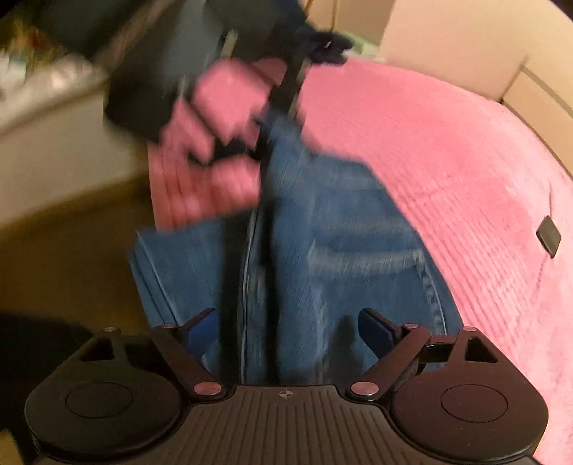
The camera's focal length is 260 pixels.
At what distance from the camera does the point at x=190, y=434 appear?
0.04 meters, roughly.
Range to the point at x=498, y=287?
Roughly 0.21 meters from the viewpoint.
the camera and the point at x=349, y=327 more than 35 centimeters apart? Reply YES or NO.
NO
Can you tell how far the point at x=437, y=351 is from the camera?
0.08 meters, roughly.
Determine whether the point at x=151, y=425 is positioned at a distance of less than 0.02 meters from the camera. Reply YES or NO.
NO
